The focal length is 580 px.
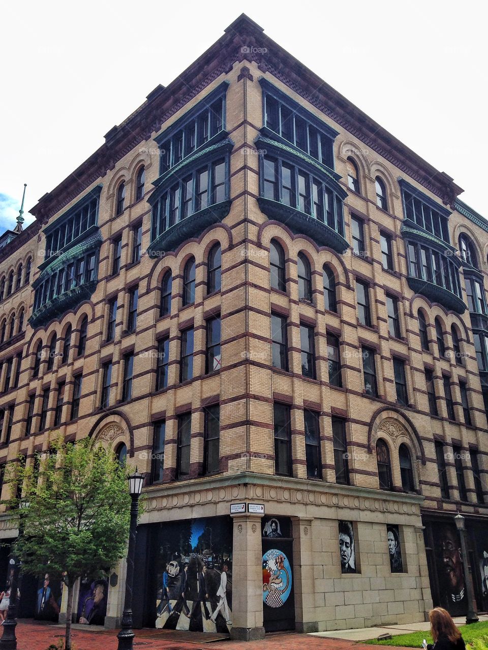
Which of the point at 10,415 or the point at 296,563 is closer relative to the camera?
the point at 296,563

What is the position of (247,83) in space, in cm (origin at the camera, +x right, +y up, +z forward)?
(16, 1030, 2450)

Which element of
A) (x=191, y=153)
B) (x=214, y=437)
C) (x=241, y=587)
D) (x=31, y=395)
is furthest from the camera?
(x=31, y=395)

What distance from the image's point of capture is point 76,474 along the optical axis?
1711 centimetres

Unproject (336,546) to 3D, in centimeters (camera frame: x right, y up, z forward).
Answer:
(329, -786, 2045)

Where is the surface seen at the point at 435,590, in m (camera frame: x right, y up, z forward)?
(8.15, -11.31, 24.52)

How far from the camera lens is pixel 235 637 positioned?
16922 millimetres

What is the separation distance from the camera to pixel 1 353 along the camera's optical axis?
129ft

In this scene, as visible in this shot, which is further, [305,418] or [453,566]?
[453,566]

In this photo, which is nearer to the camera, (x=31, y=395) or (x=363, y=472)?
(x=363, y=472)

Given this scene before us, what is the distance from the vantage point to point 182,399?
73.5ft

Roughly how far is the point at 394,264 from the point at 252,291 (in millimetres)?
11613

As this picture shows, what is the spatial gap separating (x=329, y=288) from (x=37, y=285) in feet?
65.0

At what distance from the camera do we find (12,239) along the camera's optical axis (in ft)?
148

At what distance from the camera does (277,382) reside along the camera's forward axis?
20797mm

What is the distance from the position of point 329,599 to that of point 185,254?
14.5 m

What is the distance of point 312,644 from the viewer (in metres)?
16.0

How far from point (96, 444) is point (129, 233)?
34.9ft

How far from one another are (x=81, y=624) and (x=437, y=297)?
76.4 ft

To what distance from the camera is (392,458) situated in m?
24.8

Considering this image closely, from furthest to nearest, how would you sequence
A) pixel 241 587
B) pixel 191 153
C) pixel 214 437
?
pixel 191 153 → pixel 214 437 → pixel 241 587

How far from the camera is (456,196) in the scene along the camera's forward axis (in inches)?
1464

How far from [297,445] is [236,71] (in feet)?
53.1
